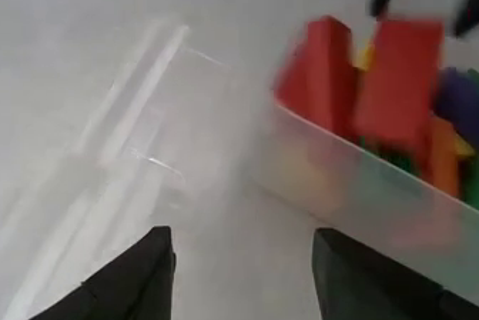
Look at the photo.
> Suppose the robot wants the red block @ (392, 115) to leave its view as fast as possible. Should it rotate the camera right or left?
left
> Moving sideways at a steady speed, the purple block @ (459, 105) would exit the picture slowest by heading which way, left or right?
left
